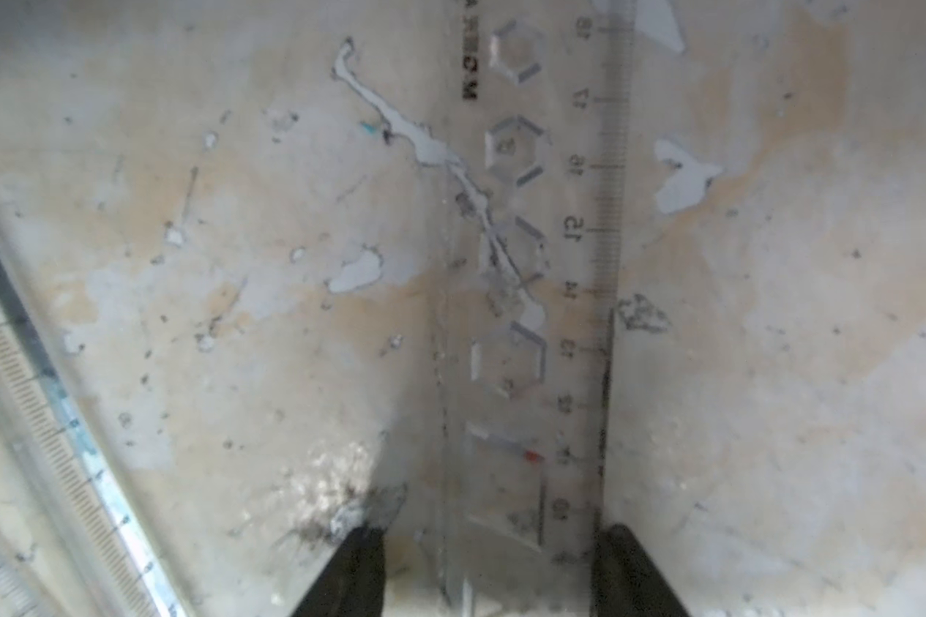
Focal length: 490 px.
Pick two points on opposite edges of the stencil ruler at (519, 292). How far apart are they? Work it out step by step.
Actual size ≈ 3.1 cm
Edges: (445, 288), (616, 299)
Size in the image = √((616 - 445)² + (299 - 288)²) = 171 px
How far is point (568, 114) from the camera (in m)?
0.083
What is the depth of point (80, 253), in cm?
8.9
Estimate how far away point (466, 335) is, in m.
0.090
